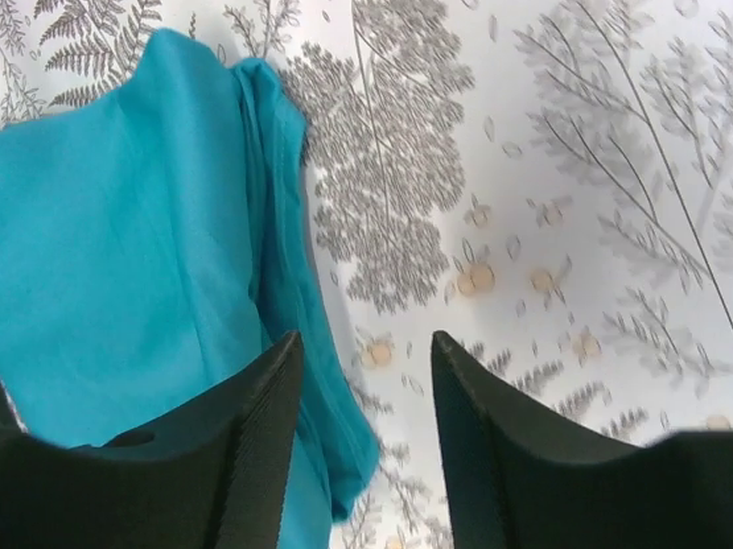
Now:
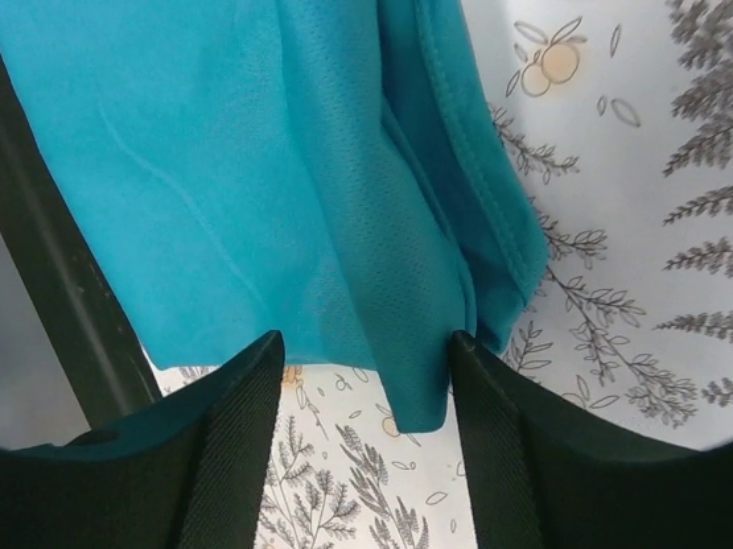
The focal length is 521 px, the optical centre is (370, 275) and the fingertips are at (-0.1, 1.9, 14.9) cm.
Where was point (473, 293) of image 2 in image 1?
[328, 483]
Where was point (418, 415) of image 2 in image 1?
out of view
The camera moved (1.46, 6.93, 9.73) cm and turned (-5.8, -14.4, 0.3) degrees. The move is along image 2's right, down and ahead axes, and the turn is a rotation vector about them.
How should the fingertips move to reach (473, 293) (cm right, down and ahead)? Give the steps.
Match in image 1: (328, 483)
Lens distortion: small
Without the rotation = (328, 483) rotated by (5.8, 14.4, -0.3) degrees = (460, 426)
Shift in y = 426 - 293 = 133 px
Pixels from centre = 426 - 275 = 151 px
Depth = (focal length * move down - pixels from centre * move ahead) / shift = (521 * 6.93 - 151 * 9.73) / 133 = (3610.53 - 1469.23) / 133 = 2141.3 / 133 = 16.1 cm
Right of the camera = (x - centre x) * depth / focal length = (473 - 370) * 16.1 / 521 = 3.2 cm
Down from the camera = (y - centre y) * depth / focal length = (293 - 275) * 16.1 / 521 = 0.6 cm
Offset = (right, down, depth) - fingertips = (3.2, 0.6, 16.1) - (-0.1, 1.9, 14.9) = (3.3, -1.3, 1.2) cm
Is that point where the fingertips would close? no
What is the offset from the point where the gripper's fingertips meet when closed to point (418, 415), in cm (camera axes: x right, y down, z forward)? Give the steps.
Match in image 1: out of view, so can't triangulate
Estimated depth: about 15.1 cm
Right of the camera = (x - centre x) * depth / focal length = (418 - 370) * 15.1 / 521 = 1.4 cm
Down from the camera = (y - centre y) * depth / focal length = (415 - 275) * 15.1 / 521 = 4.1 cm
Offset = (right, down, depth) - fingertips = (1.4, 4.1, 15.1) - (-0.1, 1.9, 14.9) = (1.5, 2.2, 0.2) cm
Is that point where the fingertips would close? maybe
